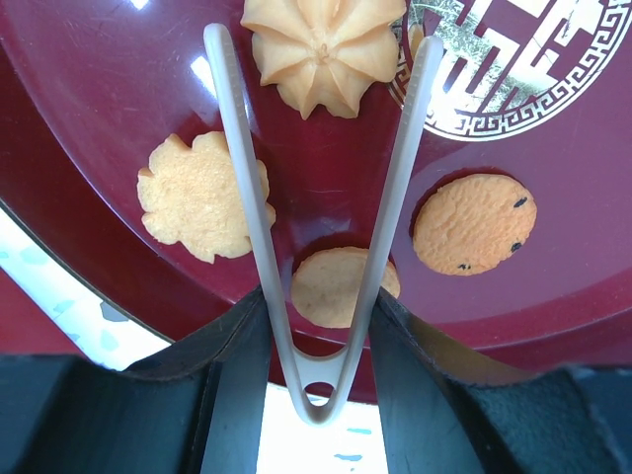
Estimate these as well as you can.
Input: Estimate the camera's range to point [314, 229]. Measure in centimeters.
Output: Approximately 14.6 cm.
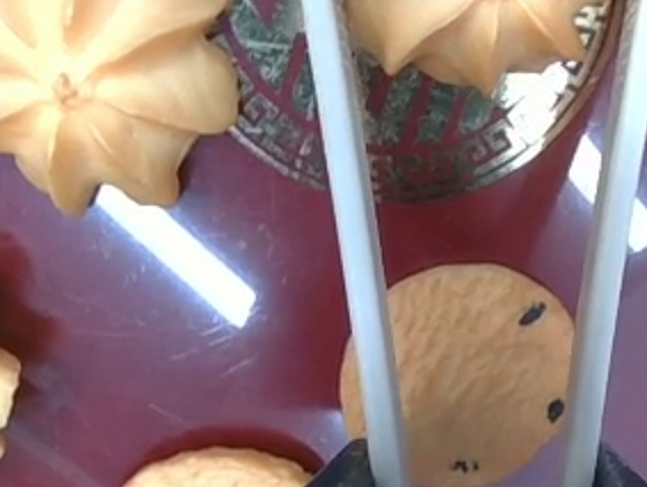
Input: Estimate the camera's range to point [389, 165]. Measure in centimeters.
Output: Approximately 14.7 cm.
